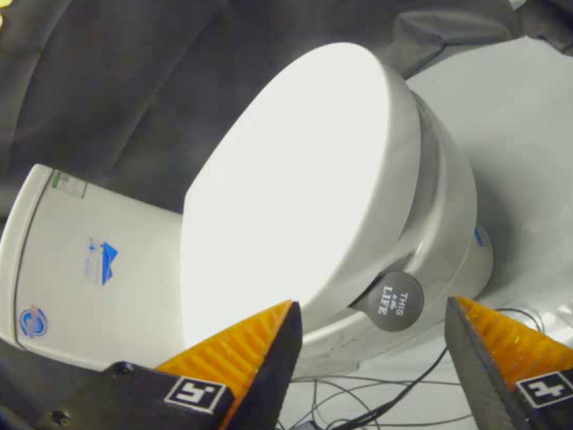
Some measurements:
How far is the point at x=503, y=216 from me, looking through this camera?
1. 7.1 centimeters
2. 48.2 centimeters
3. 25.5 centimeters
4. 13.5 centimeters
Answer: 2
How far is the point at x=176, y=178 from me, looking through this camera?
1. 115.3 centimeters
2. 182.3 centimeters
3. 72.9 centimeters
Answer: 1
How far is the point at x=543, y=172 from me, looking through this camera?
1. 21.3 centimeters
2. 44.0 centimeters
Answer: 2
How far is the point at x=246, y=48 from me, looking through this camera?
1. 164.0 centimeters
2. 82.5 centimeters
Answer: 2
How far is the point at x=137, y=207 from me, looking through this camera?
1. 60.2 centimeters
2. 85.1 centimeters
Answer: 1
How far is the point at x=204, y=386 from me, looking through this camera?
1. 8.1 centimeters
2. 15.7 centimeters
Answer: 1
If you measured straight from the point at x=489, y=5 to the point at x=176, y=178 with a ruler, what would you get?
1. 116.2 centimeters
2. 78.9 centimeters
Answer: 1
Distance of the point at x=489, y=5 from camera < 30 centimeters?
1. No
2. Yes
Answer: 1
